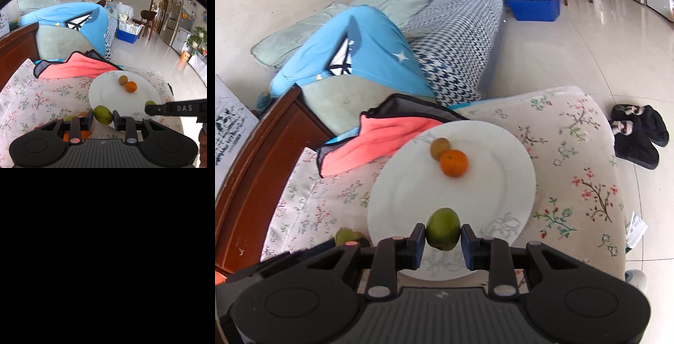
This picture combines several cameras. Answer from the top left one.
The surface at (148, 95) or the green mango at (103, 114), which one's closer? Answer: green mango at (103, 114)
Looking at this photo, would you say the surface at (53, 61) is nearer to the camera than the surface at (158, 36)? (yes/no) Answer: yes
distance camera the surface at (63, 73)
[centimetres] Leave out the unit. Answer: 28.3
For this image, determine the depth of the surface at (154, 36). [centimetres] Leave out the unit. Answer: 258.5
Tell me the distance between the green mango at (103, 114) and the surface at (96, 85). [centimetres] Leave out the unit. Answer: 13.4
